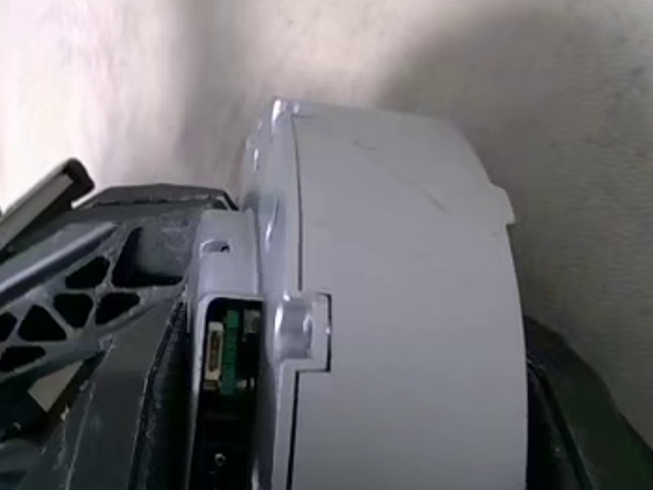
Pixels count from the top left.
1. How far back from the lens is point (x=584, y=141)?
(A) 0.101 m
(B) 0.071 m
(A) 0.101 m
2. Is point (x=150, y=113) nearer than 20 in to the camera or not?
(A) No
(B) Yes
(B) Yes
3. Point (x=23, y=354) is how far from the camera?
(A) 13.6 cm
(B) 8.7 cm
(A) 13.6 cm
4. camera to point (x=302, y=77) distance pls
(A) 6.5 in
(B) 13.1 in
(A) 6.5 in
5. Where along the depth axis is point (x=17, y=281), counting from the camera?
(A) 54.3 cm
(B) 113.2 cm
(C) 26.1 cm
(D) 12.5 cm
(D) 12.5 cm
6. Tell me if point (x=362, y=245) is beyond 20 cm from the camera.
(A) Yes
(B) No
(B) No
